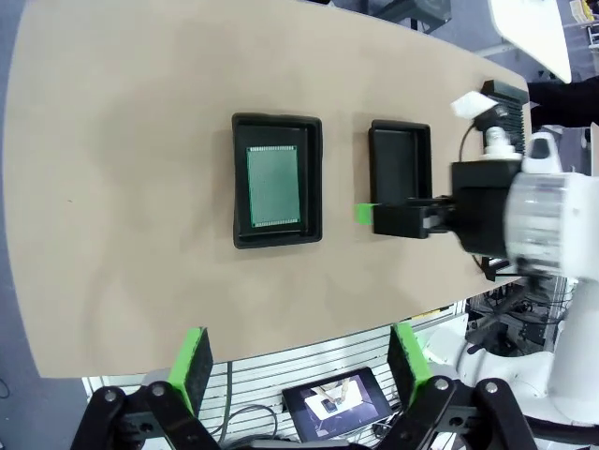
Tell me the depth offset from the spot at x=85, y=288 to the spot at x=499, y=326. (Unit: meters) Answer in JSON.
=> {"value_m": 1.854}
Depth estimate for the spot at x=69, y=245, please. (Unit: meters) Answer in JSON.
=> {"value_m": 0.396}
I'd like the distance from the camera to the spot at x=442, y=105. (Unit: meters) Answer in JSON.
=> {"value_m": 0.625}
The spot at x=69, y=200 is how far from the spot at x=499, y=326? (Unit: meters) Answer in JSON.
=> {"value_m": 2.796}
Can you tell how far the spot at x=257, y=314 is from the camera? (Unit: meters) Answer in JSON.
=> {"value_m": 0.528}
